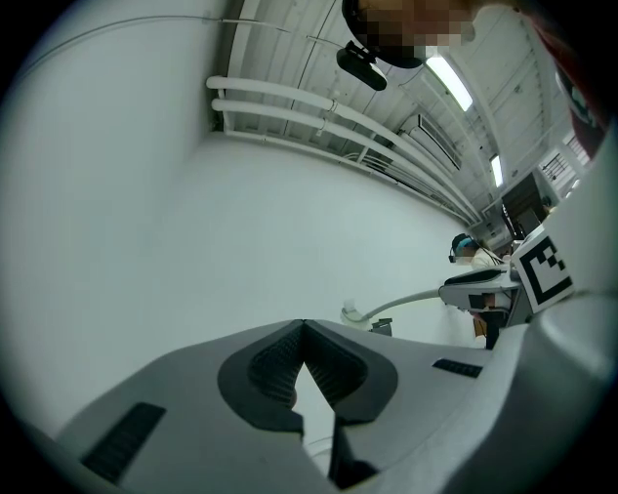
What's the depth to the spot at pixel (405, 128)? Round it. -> Roughly 1.2 m.
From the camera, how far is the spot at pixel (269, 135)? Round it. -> Roughly 1.3 m.
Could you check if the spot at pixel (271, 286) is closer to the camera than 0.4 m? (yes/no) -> No.
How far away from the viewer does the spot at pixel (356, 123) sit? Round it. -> Roughly 1.2 m.
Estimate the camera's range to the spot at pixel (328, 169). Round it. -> Roughly 1.3 m.
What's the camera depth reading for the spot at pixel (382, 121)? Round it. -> Roughly 1.3 m.
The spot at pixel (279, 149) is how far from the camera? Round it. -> Roughly 1.2 m.
